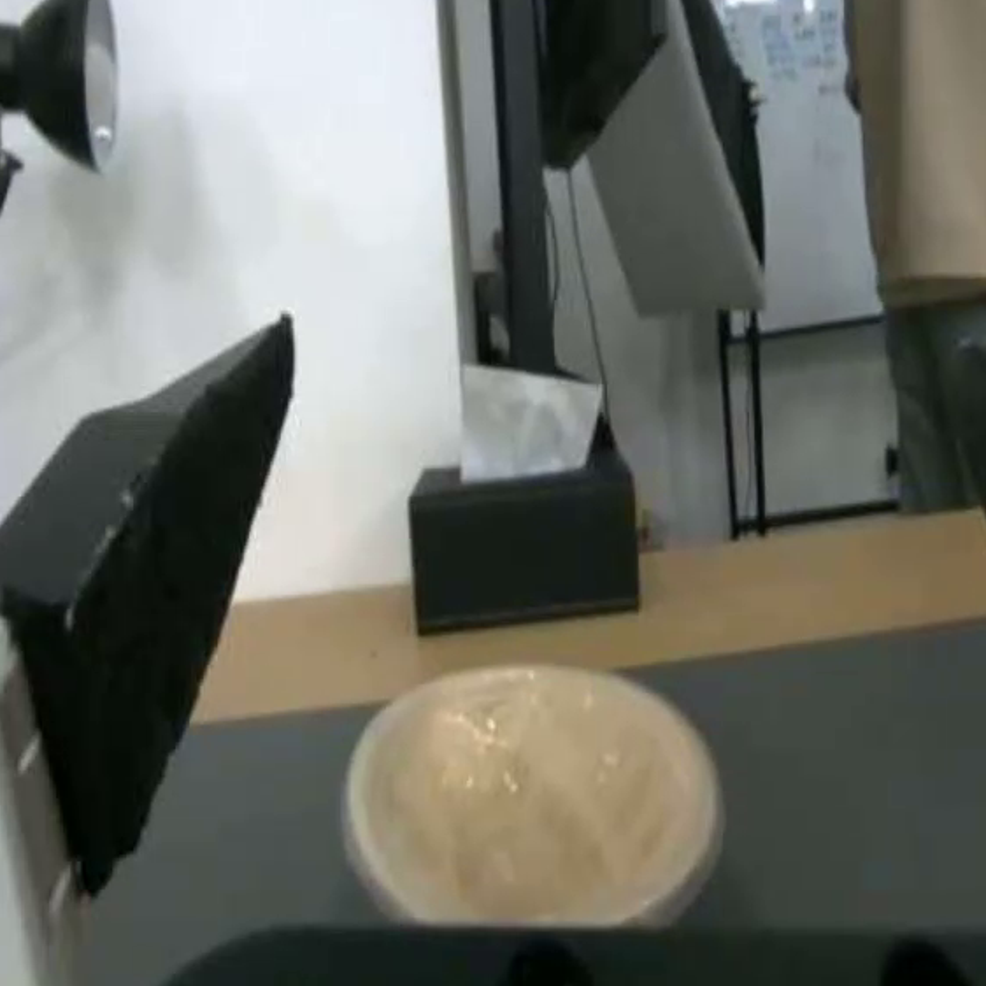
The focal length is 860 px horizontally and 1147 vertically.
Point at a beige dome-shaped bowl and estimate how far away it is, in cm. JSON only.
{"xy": [521, 797], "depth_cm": 42.3}
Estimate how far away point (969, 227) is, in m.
1.26
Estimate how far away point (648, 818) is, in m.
0.37
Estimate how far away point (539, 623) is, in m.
0.74
